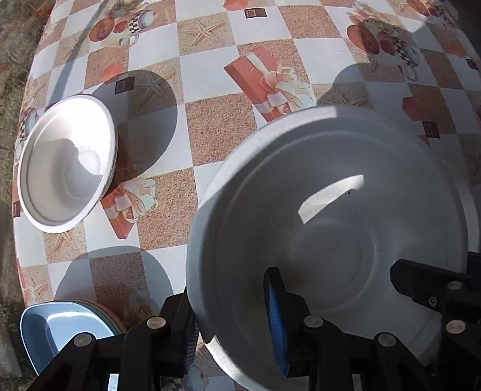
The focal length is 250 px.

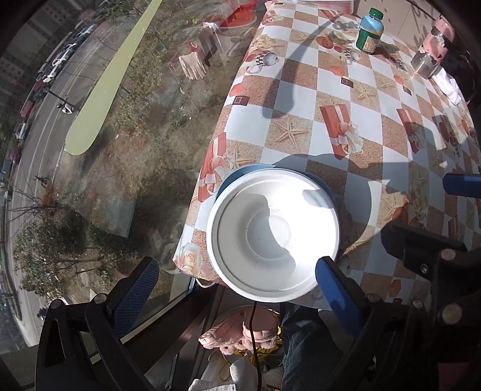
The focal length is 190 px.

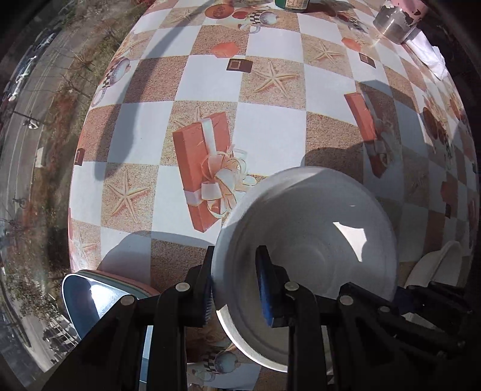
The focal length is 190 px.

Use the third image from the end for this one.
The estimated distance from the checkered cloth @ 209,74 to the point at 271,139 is 180 millimetres.
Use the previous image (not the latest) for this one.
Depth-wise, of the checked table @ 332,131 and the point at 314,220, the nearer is the point at 314,220.
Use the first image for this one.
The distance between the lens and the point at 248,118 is 228 millimetres.
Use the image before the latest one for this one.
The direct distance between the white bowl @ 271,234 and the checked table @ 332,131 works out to 177 millimetres.
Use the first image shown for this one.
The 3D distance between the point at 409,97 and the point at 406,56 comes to 72 millimetres.
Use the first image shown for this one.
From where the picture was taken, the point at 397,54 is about 236 millimetres away.
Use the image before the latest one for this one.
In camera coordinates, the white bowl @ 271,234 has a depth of 212 millimetres.
